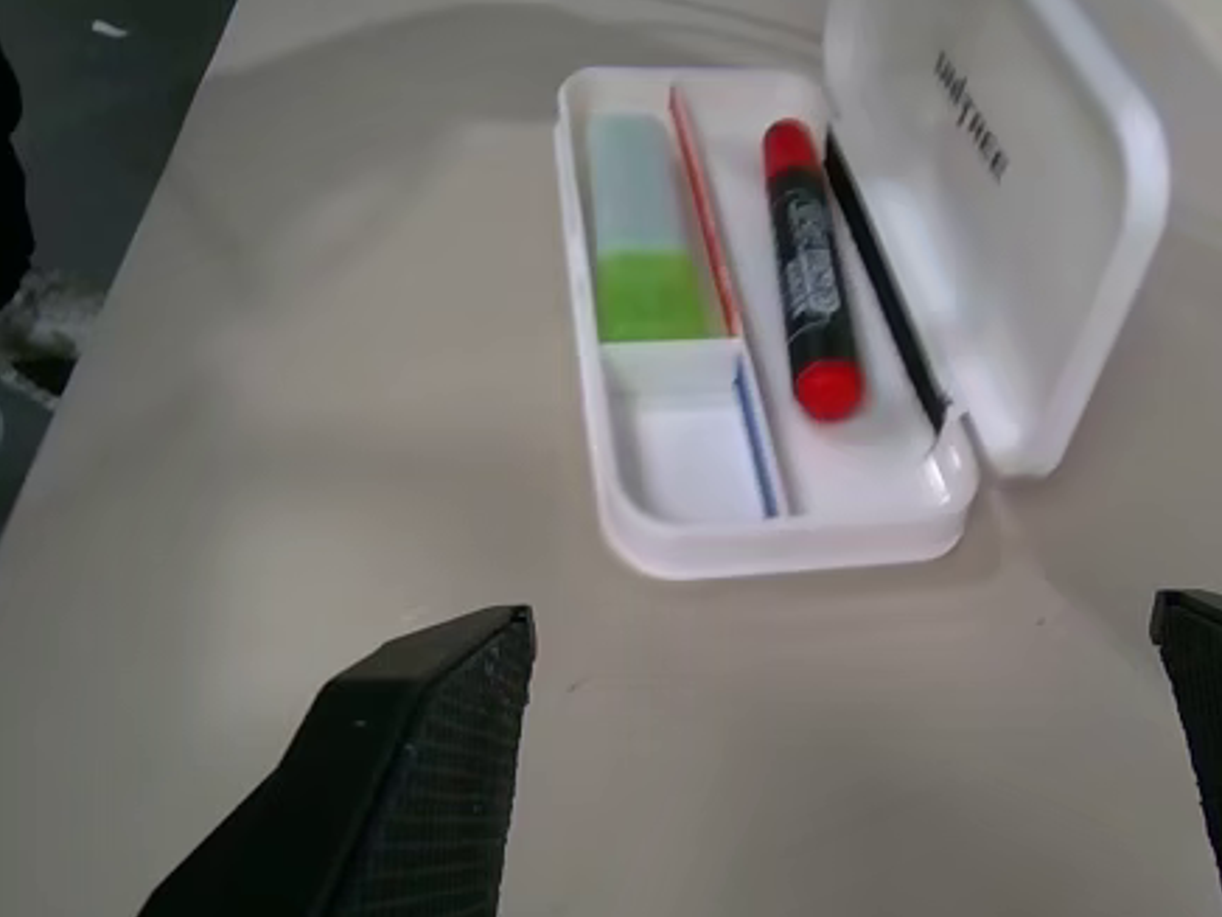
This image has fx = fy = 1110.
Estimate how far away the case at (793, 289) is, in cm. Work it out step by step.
Real size: about 13.4 cm
Edge pixels: (586, 436), (1118, 61)
Apparent size = sqrt((1118 - 586)^2 + (436 - 61)^2) = 651 px
Depth = focal length * real size / apparent size = 1110 * 13.4 / 651 = 22.8 cm
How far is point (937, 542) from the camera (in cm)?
25.3
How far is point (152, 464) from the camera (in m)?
0.25
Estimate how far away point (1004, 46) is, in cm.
24.6
